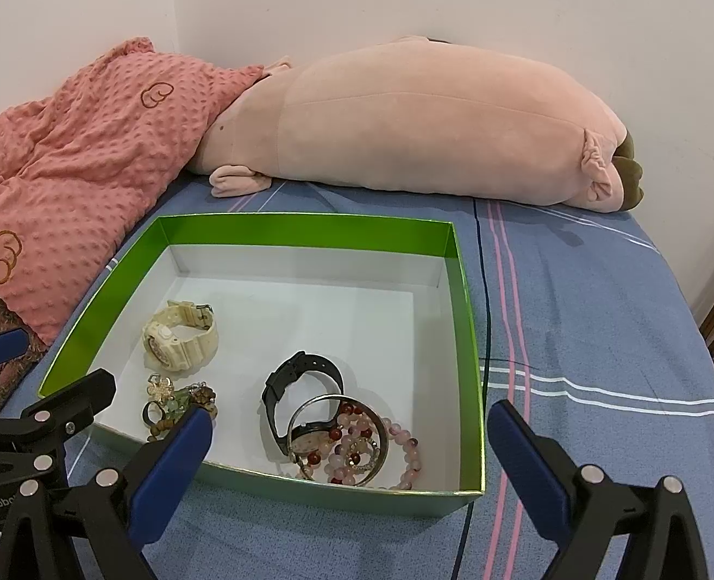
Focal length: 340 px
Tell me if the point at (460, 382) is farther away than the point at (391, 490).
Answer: yes
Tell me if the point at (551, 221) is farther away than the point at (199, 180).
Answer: no
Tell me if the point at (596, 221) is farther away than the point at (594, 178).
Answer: yes
